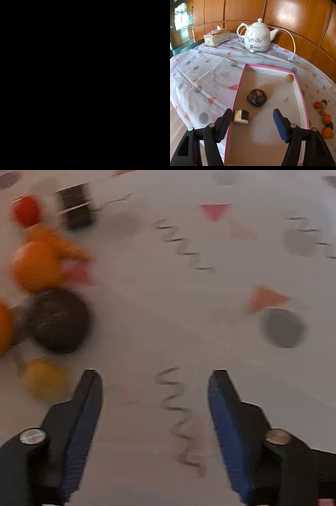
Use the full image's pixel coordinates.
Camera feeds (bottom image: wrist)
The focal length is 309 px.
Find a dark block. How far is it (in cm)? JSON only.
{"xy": [75, 206], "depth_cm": 22.6}
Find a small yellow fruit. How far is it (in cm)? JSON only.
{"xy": [44, 377], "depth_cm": 16.0}
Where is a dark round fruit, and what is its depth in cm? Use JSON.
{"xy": [58, 321], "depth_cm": 18.0}
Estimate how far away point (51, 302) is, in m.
0.186
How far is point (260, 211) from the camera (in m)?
0.254
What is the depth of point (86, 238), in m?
0.244
